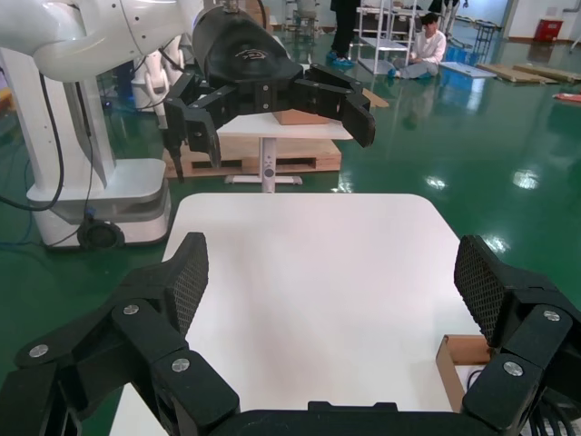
What's the depth of the surface at (268, 157) in this frame? A rough figure will do.
=> 1.4 meters or so.
Find the distance between the box at (457, 350) and the camera. A rough figure will do.
=> Close to 0.5 meters.
Estimate the distance from the camera to the surface at (413, 69). A rough figure will do.
=> 4.3 meters from the camera.
Distance of the surface at (147, 242) from the lens? A rough figure will do.
=> Somewhere near 1.8 meters.
Depth-wise, which is further back, the surface at (537, 90) or the surface at (299, 126)?
=> That's the surface at (537, 90).
I want to know how far the surface at (398, 124) is from the camera. A rough figure will do.
=> I'd estimate 3.2 meters.
Report the depth value at the surface at (104, 328). A rough figure will do.
=> I'd estimate 0.1 meters.
Any idea how far the box at (457, 350) is from the surface at (398, 124)? A rough figure will do.
=> roughly 3.0 meters
